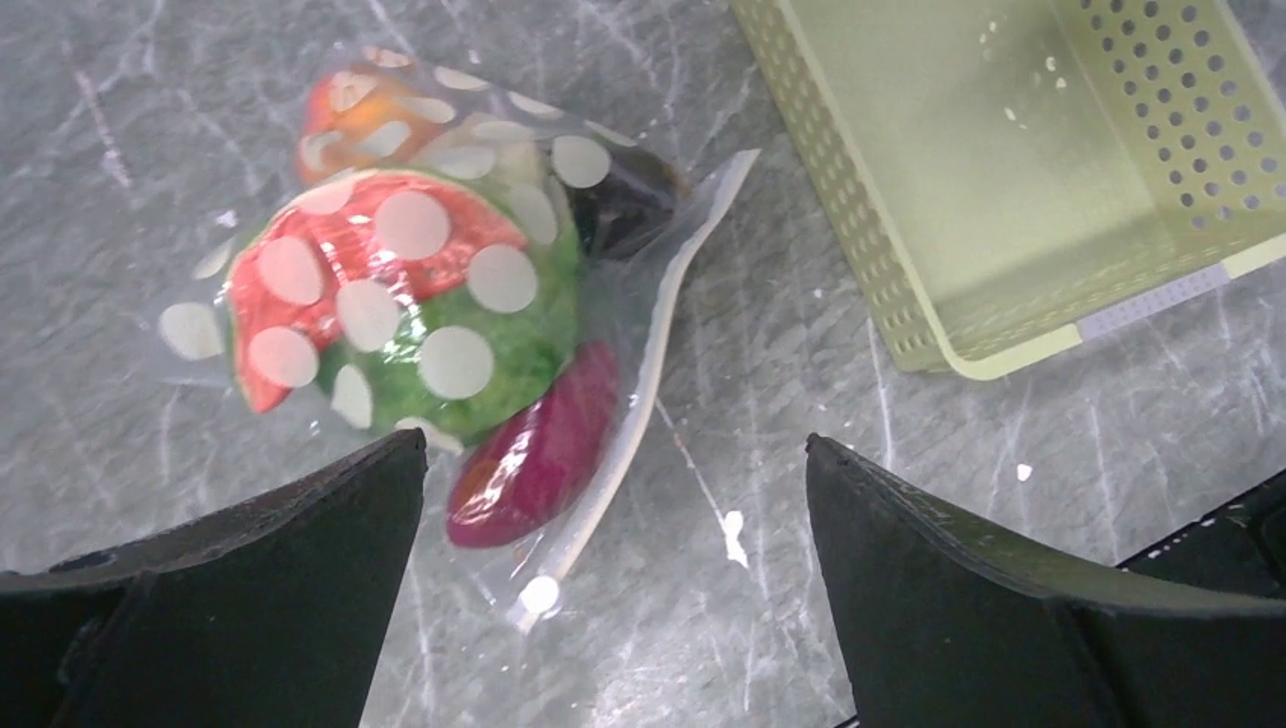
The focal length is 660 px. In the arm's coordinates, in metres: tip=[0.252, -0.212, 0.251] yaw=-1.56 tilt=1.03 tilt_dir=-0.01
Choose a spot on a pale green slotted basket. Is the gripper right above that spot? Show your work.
Pale green slotted basket: pixel (1042, 140)
Where the gripper would land: (616, 455)
Gap right in the image ≈ 0.263 m
Gap up in the image ≈ 0.200 m
Image right, in the arm's axes = (cos(yaw), sin(yaw)) = (cos(-1.56), sin(-1.56)) = (0.011, -1.000)
Image up, in the arm's axes = (-sin(yaw), cos(yaw)) = (1.000, 0.011)
Move = gap right × image right + gap up × image up = 0.263 × (0.011, -1.000) + 0.200 × (1.000, 0.011) = (0.203, -0.261) m
New position = tip + move = (0.252, -0.212) + (0.203, -0.261) = (0.455, -0.473) m
Length of the move = √(0.203² + (-0.261)²) = 0.331 m
Lined up (within 0.02 m)? 0.331 ≥ 0.02, so no
